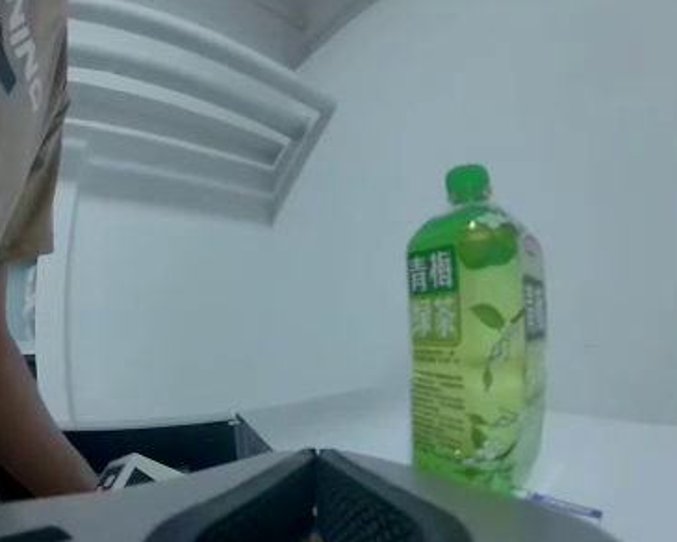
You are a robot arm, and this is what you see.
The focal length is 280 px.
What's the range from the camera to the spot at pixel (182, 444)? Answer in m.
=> 0.263
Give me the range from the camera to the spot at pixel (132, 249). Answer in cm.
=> 97.7
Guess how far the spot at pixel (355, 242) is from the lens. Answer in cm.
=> 102.3
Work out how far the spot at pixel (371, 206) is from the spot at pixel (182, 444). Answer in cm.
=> 89.6
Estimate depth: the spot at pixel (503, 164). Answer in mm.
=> 685
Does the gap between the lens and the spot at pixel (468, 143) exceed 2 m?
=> no
